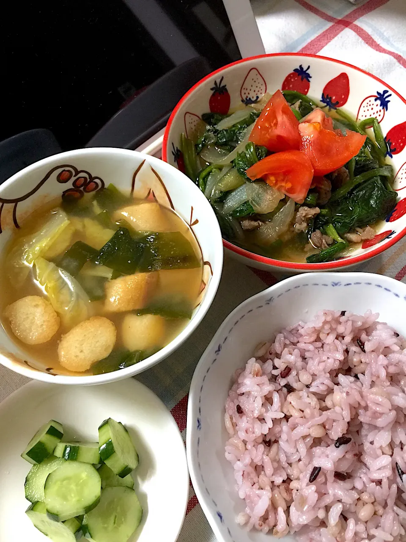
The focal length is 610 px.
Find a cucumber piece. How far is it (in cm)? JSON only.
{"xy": [117, 447], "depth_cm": 30.0}
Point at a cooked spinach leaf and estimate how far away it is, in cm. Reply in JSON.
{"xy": [359, 207], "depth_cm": 36.2}
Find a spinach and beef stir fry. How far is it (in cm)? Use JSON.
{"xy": [292, 176], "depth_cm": 34.5}
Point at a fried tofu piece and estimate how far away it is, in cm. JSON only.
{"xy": [86, 344], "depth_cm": 29.0}
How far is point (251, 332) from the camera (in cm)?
33.6
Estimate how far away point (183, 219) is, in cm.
31.6
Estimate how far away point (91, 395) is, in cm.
33.0
